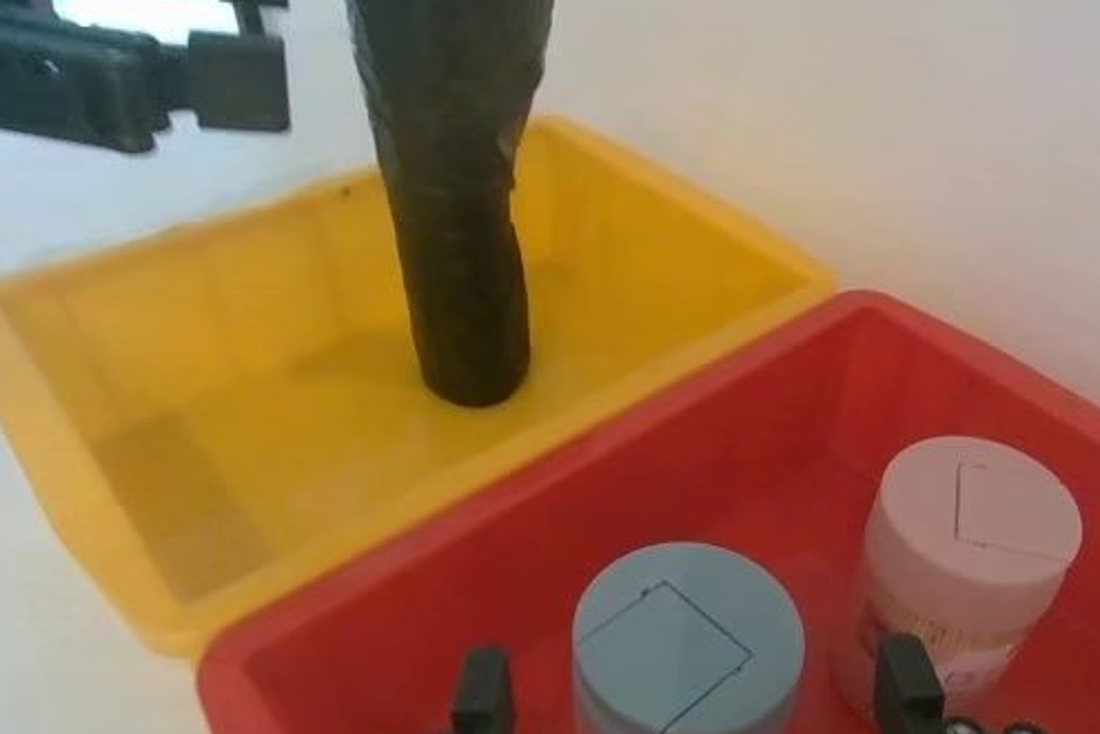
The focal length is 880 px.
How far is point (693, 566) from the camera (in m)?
0.200
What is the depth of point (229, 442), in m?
0.363
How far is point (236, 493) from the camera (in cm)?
34.6
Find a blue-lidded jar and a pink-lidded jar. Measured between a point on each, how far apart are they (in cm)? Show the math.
Blue-lidded jar: at (686, 659), depth ≈ 18.3 cm
Pink-lidded jar: at (968, 546), depth ≈ 21.1 cm
Difference across the image ≈ 7.3 cm
Depth difference = 21.1 - 18.3 = 2.8 cm
Total distance = √(difference across the image² + depth difference²) = √(7.3² + 2.8²) = 7.8 cm
